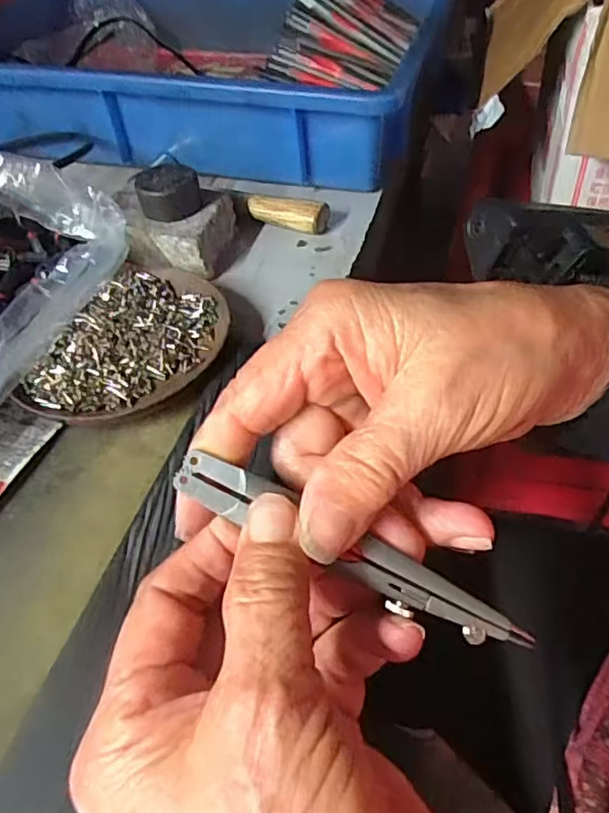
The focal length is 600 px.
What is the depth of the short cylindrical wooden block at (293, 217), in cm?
40.4
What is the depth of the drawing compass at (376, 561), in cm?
17.1
